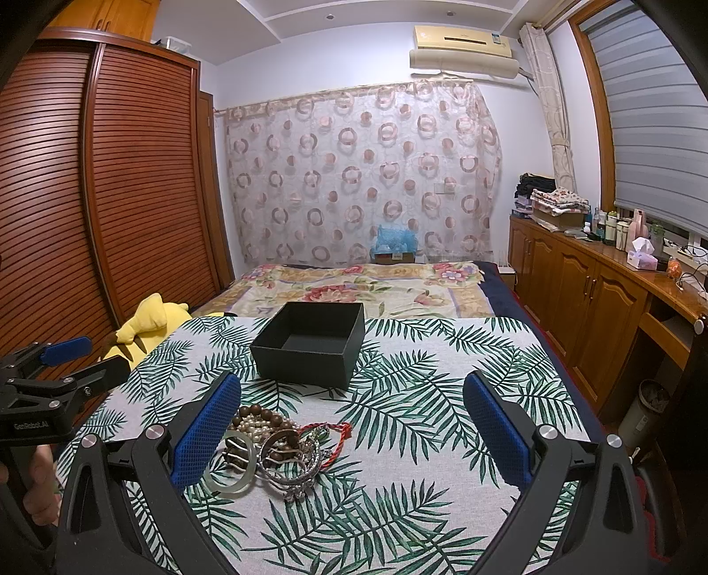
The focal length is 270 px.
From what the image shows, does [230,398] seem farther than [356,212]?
No

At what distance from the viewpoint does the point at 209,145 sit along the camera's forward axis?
1.867m

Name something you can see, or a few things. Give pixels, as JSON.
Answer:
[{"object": "red cord", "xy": [336, 436]}]

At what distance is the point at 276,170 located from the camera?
2.039 m

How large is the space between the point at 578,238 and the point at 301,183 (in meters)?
2.034

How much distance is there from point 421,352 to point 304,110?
221.0 cm

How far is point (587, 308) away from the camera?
0.987 meters

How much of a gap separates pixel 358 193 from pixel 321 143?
1.723 feet

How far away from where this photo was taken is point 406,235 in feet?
6.863

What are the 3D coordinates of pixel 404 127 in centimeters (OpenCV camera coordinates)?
(40.2, -132.2, 178.7)

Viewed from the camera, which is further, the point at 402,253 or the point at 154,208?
the point at 402,253

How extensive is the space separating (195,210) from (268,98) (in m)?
1.389

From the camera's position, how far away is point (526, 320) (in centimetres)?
92.6

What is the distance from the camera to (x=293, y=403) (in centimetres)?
31.3

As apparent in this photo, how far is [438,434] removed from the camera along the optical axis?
9.84 inches

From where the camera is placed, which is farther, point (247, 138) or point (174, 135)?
point (247, 138)

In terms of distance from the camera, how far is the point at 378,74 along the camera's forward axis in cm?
162.5

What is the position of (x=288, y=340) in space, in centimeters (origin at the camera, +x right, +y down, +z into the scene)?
(-10.4, 6.8, 42.9)
